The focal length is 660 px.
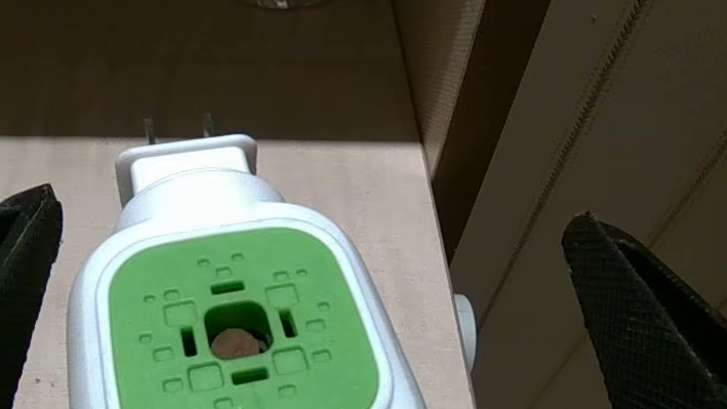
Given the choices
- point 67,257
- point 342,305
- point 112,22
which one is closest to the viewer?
point 342,305

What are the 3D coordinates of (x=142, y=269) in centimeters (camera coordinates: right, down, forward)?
(-3.3, 1.0, 9.5)

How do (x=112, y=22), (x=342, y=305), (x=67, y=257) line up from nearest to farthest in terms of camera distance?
1. (x=342, y=305)
2. (x=67, y=257)
3. (x=112, y=22)

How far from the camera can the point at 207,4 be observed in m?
0.295

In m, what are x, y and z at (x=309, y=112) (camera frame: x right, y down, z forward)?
(-0.021, -0.034, 0.250)

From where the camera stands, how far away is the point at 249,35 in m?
0.281

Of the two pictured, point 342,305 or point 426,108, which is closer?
point 342,305

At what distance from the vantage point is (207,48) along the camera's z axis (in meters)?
0.272

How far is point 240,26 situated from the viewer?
0.286 metres

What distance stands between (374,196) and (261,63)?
0.084 m

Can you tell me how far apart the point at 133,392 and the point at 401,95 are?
0.640 feet

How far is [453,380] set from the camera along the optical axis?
17.6 centimetres

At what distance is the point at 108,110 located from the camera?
0.794ft

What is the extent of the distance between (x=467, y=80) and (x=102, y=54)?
0.503ft

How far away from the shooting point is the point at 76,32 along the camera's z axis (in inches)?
10.77

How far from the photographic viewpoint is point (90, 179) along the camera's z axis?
0.709 feet

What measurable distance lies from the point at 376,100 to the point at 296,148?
0.040 metres

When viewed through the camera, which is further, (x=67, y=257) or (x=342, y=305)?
(x=67, y=257)

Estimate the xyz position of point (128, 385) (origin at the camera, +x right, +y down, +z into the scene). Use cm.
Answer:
(-3.1, 2.4, 8.3)

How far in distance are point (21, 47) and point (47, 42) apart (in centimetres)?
1.1

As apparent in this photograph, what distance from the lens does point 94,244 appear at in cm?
19.7

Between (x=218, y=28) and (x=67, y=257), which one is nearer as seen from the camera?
(x=67, y=257)

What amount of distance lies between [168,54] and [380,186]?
0.110 meters
